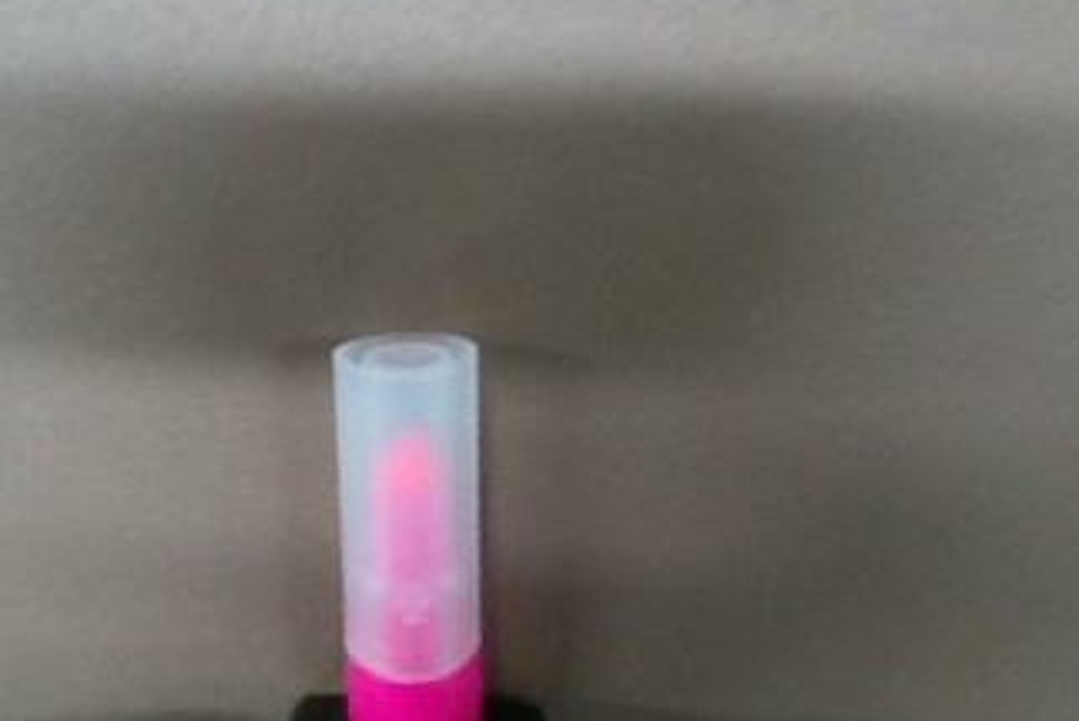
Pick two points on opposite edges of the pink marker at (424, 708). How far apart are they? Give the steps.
Physical size ≈ 1.4 cm
Endpoints: (350, 710), (481, 708)
Apparent size = sqrt((481 - 350)^2 + (710 - 708)^2) = 131 px
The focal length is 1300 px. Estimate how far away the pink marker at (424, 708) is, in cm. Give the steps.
Distance from the camera = focal length * physical size / apparent size = 1300 * 1.4 / 131 = 13.9 cm
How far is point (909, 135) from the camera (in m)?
0.138
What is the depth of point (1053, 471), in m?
0.148
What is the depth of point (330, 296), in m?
0.140
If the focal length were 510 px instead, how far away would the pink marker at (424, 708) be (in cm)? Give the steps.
Distance from the camera = focal length * physical size / apparent size = 510 * 1.4 / 131 = 5.5 cm
